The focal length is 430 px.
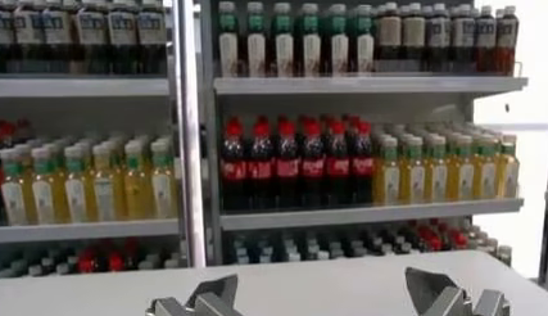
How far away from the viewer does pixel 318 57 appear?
117.3 centimetres

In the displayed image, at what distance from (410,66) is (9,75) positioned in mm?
1046

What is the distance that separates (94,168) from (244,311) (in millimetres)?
812

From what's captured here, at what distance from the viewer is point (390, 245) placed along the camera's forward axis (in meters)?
1.278

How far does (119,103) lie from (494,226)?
1525mm

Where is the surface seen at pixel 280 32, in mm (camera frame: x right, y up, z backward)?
(21, 332, -1168)

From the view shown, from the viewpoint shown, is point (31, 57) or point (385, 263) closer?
point (385, 263)

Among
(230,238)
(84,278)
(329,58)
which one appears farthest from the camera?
(230,238)

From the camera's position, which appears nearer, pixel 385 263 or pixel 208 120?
pixel 385 263

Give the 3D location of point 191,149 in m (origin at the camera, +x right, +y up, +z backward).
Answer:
(-0.189, 0.018, -1.024)

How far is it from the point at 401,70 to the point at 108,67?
2.587 ft

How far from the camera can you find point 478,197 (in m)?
1.206

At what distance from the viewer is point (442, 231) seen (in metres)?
1.303

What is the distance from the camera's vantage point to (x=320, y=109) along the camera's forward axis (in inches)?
58.22

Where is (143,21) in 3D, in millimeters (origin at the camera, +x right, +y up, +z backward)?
(-327, 343, -1140)

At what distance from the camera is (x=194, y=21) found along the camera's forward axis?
3.323ft

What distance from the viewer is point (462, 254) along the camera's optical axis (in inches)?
24.83

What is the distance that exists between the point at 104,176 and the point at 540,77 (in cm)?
164.7

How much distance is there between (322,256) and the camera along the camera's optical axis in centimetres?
117.7

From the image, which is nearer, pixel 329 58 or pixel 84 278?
pixel 84 278

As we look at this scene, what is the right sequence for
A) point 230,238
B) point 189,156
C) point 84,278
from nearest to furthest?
point 84,278 → point 189,156 → point 230,238

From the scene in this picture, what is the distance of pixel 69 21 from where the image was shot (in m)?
1.135

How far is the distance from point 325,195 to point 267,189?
0.164 metres
